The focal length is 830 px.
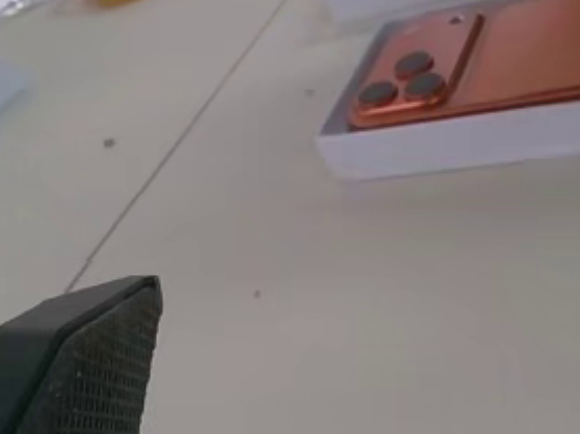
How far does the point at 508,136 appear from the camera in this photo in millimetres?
269

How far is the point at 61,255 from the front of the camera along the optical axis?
36.3cm

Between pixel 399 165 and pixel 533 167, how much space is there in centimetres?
5.0

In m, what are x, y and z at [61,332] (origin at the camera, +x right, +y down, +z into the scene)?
(-0.021, 0.011, 0.079)

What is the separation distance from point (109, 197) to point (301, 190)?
0.109 metres

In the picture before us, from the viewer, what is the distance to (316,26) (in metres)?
0.448

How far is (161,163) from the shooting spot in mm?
393

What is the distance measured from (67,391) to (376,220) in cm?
21.8

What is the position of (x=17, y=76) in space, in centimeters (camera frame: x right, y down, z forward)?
(-18.9, -9.9, 59.0)

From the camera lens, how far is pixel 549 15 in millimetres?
299

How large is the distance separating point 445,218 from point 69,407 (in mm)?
208

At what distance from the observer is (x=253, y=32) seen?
0.483m

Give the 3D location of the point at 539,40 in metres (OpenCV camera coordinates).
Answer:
(0.089, -0.063, 0.287)

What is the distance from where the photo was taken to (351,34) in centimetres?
42.0

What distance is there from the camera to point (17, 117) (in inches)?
21.23

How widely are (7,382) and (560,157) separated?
229 mm

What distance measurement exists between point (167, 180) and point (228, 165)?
0.103 ft

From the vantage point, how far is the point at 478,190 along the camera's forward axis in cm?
27.3
